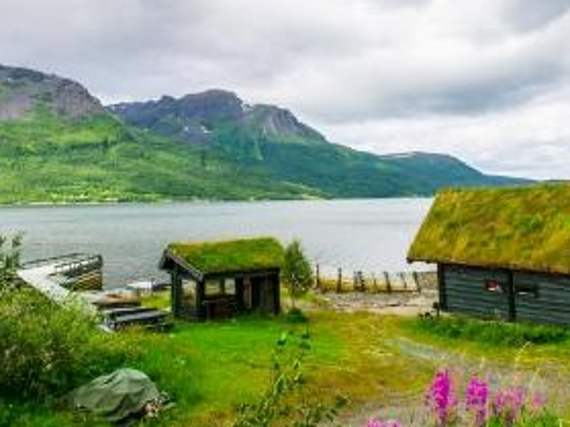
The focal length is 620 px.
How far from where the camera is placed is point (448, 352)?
25.6 metres

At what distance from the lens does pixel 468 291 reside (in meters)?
30.9

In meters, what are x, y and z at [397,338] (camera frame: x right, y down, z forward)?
(4.94, 5.53, 28.99)

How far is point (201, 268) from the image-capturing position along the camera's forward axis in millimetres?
33376

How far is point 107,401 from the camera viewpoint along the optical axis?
1662 cm

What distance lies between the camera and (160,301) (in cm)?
4372

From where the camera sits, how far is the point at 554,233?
28082 millimetres

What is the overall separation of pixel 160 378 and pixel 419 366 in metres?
9.55

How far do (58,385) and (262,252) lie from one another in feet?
62.3

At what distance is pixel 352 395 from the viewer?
1935 cm

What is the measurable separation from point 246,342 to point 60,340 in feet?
34.8

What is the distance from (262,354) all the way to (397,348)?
584 cm

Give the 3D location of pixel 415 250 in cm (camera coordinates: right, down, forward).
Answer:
(668, 184, 3324)

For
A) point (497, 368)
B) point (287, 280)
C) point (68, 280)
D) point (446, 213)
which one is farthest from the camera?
point (68, 280)

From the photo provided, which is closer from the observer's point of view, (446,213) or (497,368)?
(497,368)

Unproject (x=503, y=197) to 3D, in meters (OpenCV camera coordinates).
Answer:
(11.01, -0.90, 32.72)

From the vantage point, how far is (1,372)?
16.6 metres

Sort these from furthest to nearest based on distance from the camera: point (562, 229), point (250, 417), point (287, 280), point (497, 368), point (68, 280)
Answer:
1. point (68, 280)
2. point (287, 280)
3. point (562, 229)
4. point (497, 368)
5. point (250, 417)

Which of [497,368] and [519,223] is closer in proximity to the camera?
[497,368]

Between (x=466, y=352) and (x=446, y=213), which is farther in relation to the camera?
(x=446, y=213)

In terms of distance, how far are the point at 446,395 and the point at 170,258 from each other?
29.6 metres

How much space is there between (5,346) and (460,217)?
77.6 ft

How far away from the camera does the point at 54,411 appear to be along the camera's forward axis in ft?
54.0
